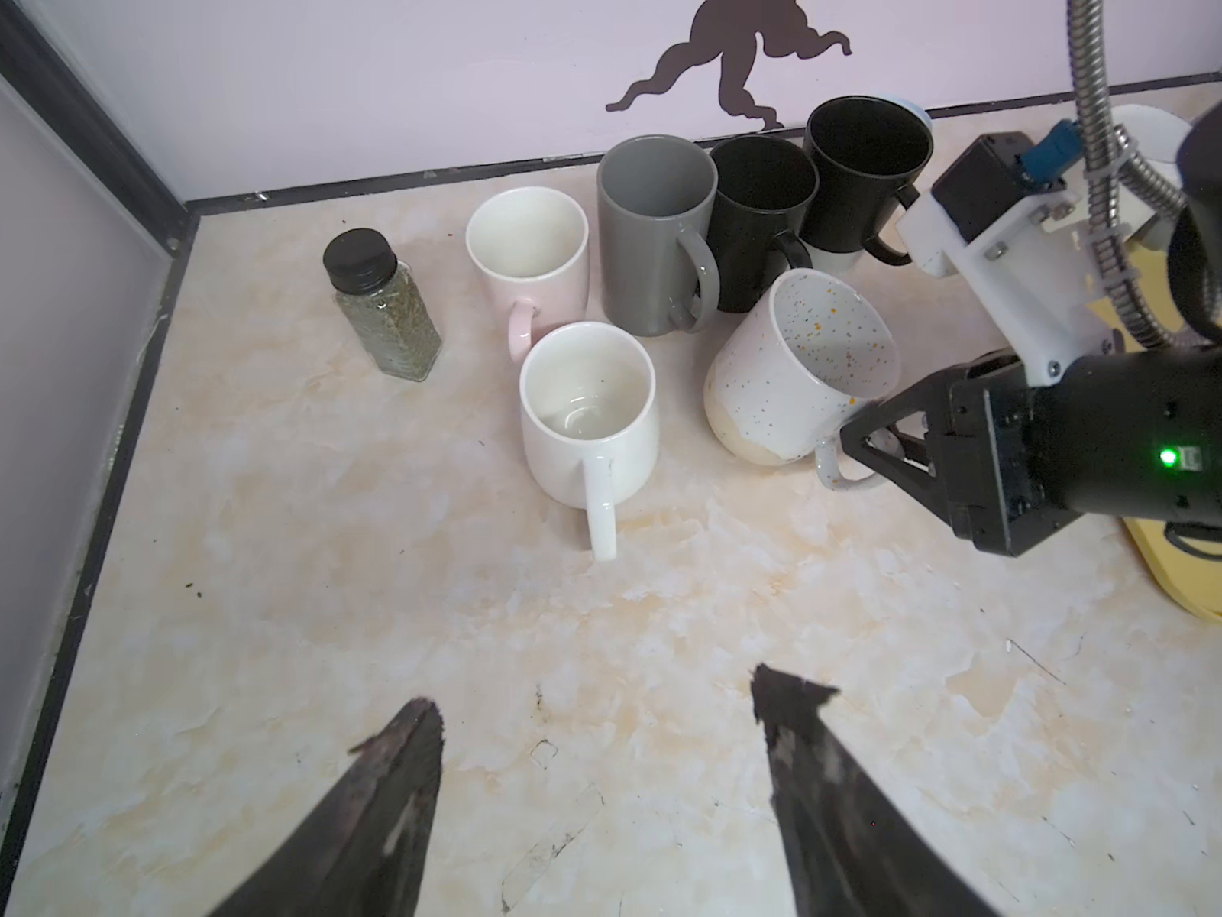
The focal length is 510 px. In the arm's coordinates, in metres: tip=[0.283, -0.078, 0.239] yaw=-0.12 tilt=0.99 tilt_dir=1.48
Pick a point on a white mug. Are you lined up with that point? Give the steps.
White mug: at (586, 377)
Spot straight below the gripper: (613, 747)
Gap right in the picture ≈ -0.013 m
Gap up in the picture ≈ 0.214 m
Picture right, in the arm's axes = (cos(yaw), sin(yaw)) = (cos(-0.12), sin(-0.12)) = (0.993, -0.120)
Picture up, in the arm's axes = (-sin(yaw), cos(yaw)) = (0.120, 0.993)
Move = gap right × picture right + gap up × picture up = -0.013 × (0.993, -0.120) + 0.214 × (0.120, 0.993) = (0.013, 0.214) m
Target = tip + move = (0.283, -0.078) + (0.013, 0.214) = (0.296, 0.136) m
Distance to move = √(0.013² + 0.214²) = 0.214 m
Lined up (within 0.02 m)? 0.214 ≥ 0.02, so no
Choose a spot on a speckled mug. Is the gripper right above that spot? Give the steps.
Speckled mug: at (800, 374)
Spot straight below the gripper: (613, 747)
Gap right in the picture ≈ 0.104 m
Gap up in the picture ≈ 0.157 m
Picture right, in the arm's axes = (cos(yaw), sin(yaw)) = (cos(-0.12), sin(-0.12)) = (0.993, -0.120)
Picture up, in the arm's axes = (-sin(yaw), cos(yaw)) = (0.120, 0.993)
Move = gap right × picture right + gap up × picture up = 0.104 × (0.993, -0.120) + 0.157 × (0.120, 0.993) = (0.122, 0.143) m
Target = tip + move = (0.283, -0.078) + (0.122, 0.143) = (0.405, 0.065) m
Distance to move = √(0.122² + 0.143²) = 0.188 m
Lined up (within 0.02 m)? 0.188 ≥ 0.02, so no
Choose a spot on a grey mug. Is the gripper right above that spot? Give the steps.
Grey mug: at (658, 173)
Spot straight below the gripper: (613, 747)
Gap right in the picture ≈ 0.043 m
Gap up in the picture ≈ 0.336 m
Picture right, in the arm's axes = (cos(yaw), sin(yaw)) = (cos(-0.12), sin(-0.12)) = (0.993, -0.120)
Picture up, in the arm's axes = (-sin(yaw), cos(yaw)) = (0.120, 0.993)
Move = gap right × picture right + gap up × picture up = 0.043 × (0.993, -0.120) + 0.336 × (0.120, 0.993) = (0.083, 0.328) m
Target = tip + move = (0.283, -0.078) + (0.083, 0.328) = (0.366, 0.250) m
Distance to move = √(0.083² + 0.328²) = 0.338 m
Lined up (within 0.02 m)? 0.338 ≥ 0.02, so no
